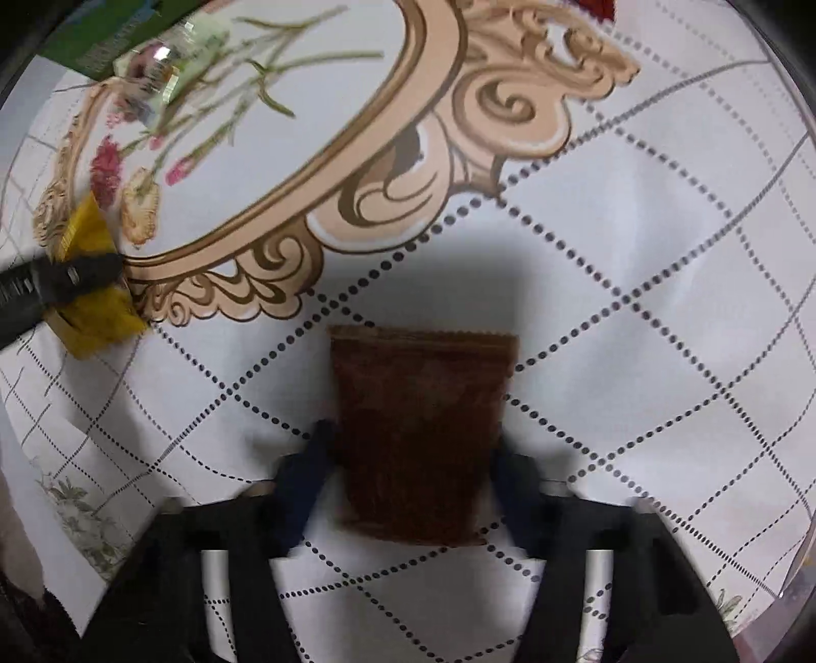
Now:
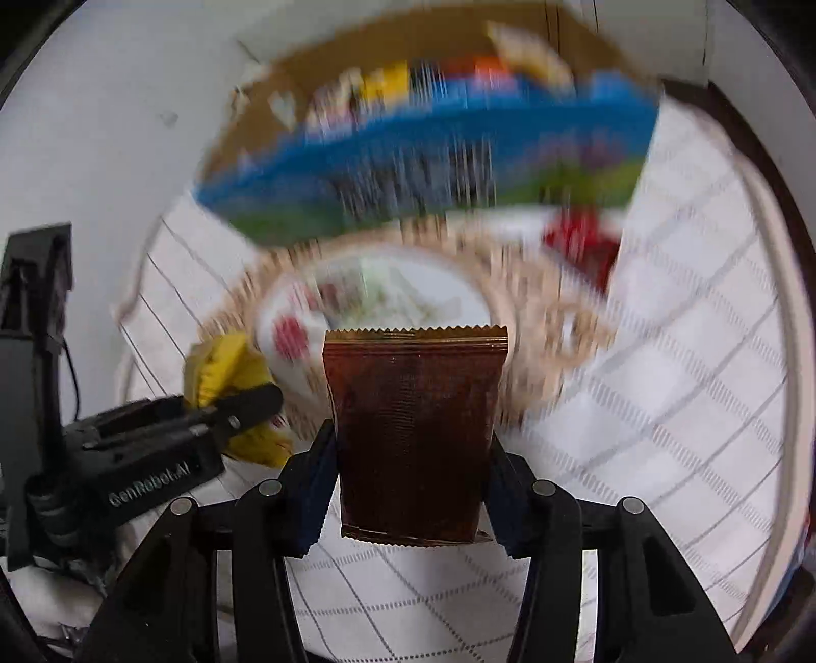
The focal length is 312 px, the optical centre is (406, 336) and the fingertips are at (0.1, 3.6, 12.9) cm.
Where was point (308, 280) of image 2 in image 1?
[121, 77]
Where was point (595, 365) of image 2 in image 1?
[618, 109]
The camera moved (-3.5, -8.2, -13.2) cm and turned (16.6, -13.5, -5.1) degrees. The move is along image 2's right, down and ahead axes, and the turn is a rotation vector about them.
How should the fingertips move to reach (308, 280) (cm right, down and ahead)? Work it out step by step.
Same point in image 1: (121, 77)
Lens distortion: too large to triangulate
Depth by eye: about 28.7 cm
Right of the camera: about -9.5 cm
Down from the camera: about -5.4 cm
From the fingertips = (right, down, depth) - fingertips = (-9.5, -5.4, 28.7) - (0.1, 3.6, 12.9) = (-9.6, -9.0, 15.8) cm
Between the fingers? no
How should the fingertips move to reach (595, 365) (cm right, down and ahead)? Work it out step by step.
Same point in image 1: (618, 109)
Lens distortion: too large to triangulate
Depth by eye: about 19.8 cm
Right of the camera: about 13.8 cm
Down from the camera: about 2.1 cm
From the fingertips = (right, down, depth) - fingertips = (13.8, 2.1, 19.8) - (0.1, 3.6, 12.9) = (13.7, -1.5, 6.9) cm
Between the fingers? no
